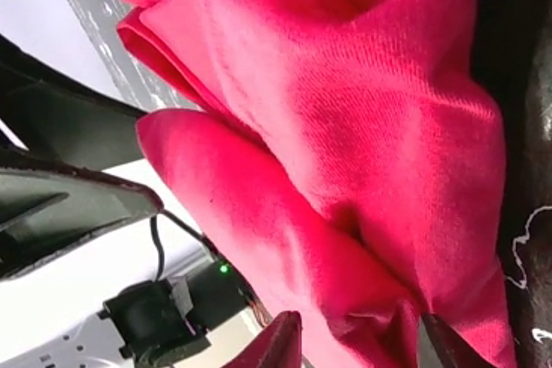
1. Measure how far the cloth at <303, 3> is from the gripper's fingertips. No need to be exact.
0.08 m
